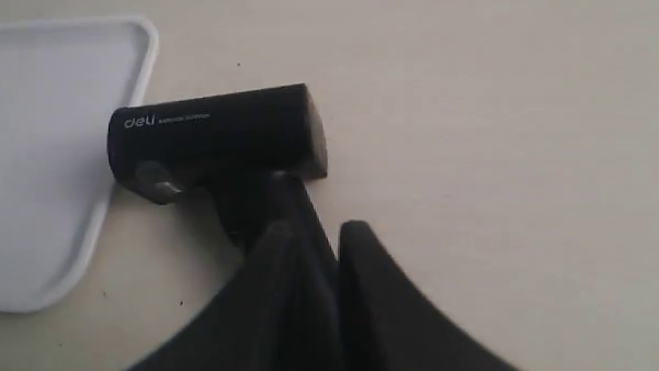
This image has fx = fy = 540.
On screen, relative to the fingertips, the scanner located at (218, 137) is higher.
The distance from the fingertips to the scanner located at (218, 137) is 13.4 centimeters.
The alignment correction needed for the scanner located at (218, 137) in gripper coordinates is 4.4 centimeters left and 2.3 centimeters down.
